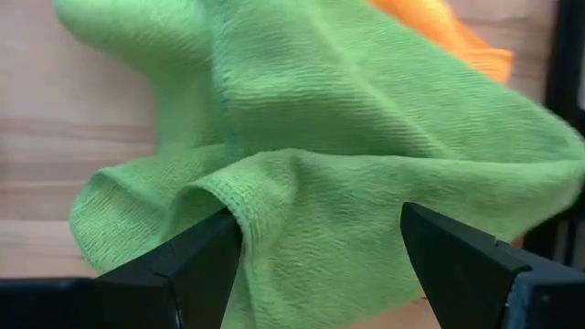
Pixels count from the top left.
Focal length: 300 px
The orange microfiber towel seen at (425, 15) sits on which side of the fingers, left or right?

Looks like right.

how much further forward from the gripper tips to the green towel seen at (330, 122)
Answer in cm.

It's 1.8 cm.

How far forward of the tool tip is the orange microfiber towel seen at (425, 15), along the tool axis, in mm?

83 mm along the approach axis.

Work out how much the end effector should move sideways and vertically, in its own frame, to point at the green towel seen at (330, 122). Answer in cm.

It's 0.2 cm right and 3.1 cm up.

